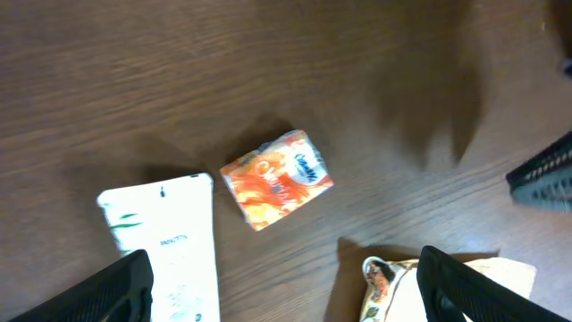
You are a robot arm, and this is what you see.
[INFO] estimated width of the orange Kleenex pack: 74 millimetres
